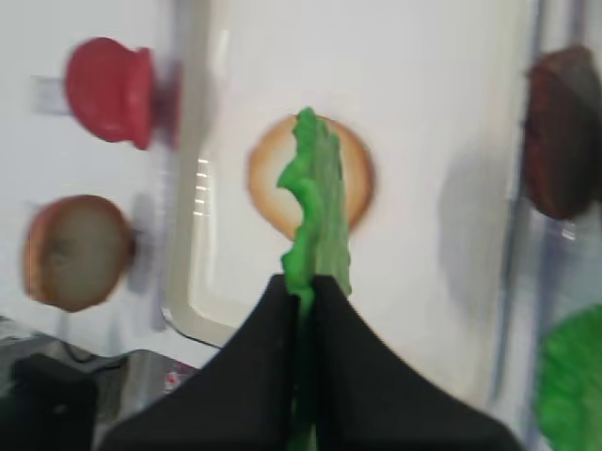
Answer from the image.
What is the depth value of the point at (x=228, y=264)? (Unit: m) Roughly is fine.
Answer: The depth is 0.39 m.
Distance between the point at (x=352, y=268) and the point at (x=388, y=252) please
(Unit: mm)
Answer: They're about 30 mm apart.
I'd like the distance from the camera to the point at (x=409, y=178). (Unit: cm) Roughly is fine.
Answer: Its depth is about 33 cm.
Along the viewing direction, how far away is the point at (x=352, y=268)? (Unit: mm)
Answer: Its depth is about 344 mm.
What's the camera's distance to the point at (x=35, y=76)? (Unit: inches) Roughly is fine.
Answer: Looks like 18 in.
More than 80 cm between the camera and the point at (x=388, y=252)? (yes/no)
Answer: No
